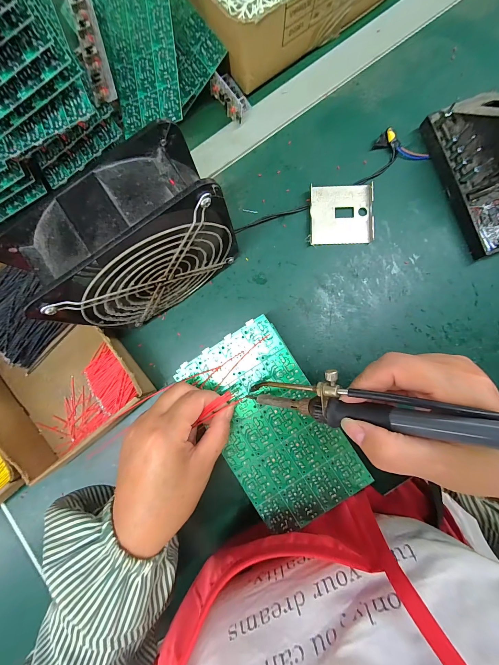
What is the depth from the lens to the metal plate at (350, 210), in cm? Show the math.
Opposite edges: (309, 214), (372, 214)
True span across the view ≈ 7.1 cm
Apparent span = 372 − 309 = 63 px
Focal length ≈ 270 px
Distance from the camera = focal length × true span / apparent span = 270 × 7.1 / 63 = 30.4 cm
